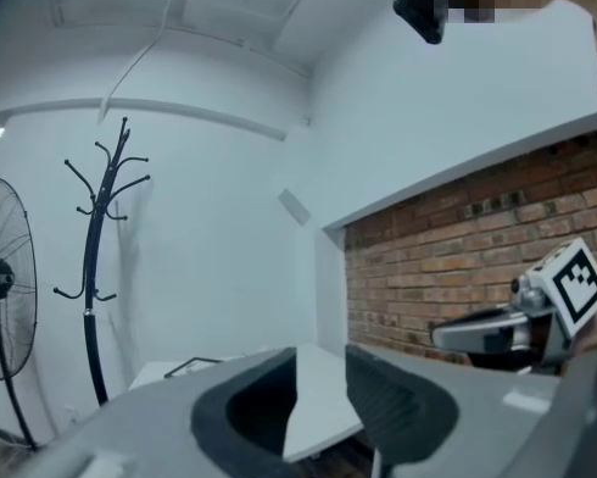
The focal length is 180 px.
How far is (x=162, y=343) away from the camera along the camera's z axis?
0.663 metres

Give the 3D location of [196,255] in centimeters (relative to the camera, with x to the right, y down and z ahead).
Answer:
(-49.6, 7.3, 84.1)

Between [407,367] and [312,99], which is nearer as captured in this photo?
[407,367]

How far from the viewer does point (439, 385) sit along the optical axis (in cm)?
4.3

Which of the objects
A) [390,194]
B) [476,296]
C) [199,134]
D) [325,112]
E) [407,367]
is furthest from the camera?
[325,112]

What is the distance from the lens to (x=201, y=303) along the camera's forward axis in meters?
0.797

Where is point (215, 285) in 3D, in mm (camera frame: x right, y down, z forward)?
(-412, 223, 847)

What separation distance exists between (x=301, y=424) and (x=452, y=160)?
2.699ft

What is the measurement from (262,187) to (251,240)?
1.112ft

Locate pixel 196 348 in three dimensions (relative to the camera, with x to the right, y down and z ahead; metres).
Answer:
(-0.490, 0.501, 0.727)

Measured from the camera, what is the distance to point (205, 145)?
976 mm

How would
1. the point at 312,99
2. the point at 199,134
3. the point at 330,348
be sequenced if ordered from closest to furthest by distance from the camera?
the point at 330,348, the point at 199,134, the point at 312,99

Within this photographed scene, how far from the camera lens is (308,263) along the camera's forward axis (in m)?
1.009

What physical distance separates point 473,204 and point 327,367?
2.584ft

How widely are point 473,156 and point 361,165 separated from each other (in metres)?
0.471

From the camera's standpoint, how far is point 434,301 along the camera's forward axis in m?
0.545

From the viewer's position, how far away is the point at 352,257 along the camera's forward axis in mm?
980

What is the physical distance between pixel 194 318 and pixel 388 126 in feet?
3.972

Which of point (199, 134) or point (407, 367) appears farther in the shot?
point (199, 134)

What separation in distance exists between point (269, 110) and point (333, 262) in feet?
3.722

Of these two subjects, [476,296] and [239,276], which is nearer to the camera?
[476,296]

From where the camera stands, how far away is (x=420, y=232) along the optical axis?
641 millimetres

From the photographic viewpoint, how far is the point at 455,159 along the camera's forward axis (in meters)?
0.429
